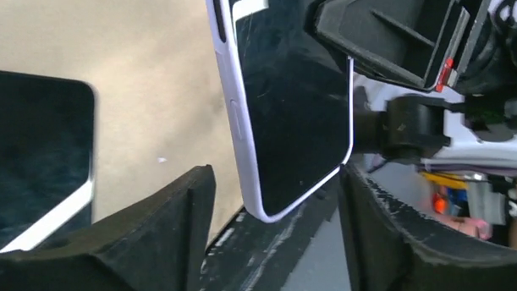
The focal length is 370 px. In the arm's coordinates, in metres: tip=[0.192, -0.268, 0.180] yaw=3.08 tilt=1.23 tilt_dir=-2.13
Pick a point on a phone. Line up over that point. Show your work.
Phone: at (28, 118)
Where the gripper would land: (261, 171)
Gap right in the image ≈ -0.039 m
Gap up in the image ≈ 0.030 m
Image right, in the arm's axes = (cos(yaw), sin(yaw)) = (cos(3.08), sin(3.08)) = (-0.998, 0.062)
Image up, in the arm's axes = (-sin(yaw), cos(yaw)) = (-0.062, -0.998)
Move = gap right × image right + gap up × image up = -0.039 × (-0.998, 0.062) + 0.030 × (-0.062, -0.998) = (0.037, -0.032) m
Goal = tip + move = (0.192, -0.268) + (0.037, -0.032) = (0.229, -0.300) m
Distance to move = √(0.037² + (-0.032)²) = 0.049 m
Lined up before the move (within 0.02 m)? 0.049 ≥ 0.02, so no
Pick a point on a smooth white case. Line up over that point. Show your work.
Smooth white case: at (244, 165)
Where the gripper would land: (261, 171)
Gap right in the image ≈ -0.007 m
Gap up in the image ≈ 0.003 m
Image right, in the arm's axes = (cos(yaw), sin(yaw)) = (cos(3.08), sin(3.08)) = (-0.998, 0.062)
Image up, in the arm's axes = (-sin(yaw), cos(yaw)) = (-0.062, -0.998)
Move = gap right × image right + gap up × image up = -0.007 × (-0.998, 0.062) + 0.003 × (-0.062, -0.998) = (0.007, -0.003) m
Goal = tip + move = (0.192, -0.268) + (0.007, -0.003) = (0.199, -0.271) m
Distance to move = √(0.007² + (-0.003)²) = 0.008 m
Lined up before the move (within 0.02 m)? 0.008 < 0.02, so yes
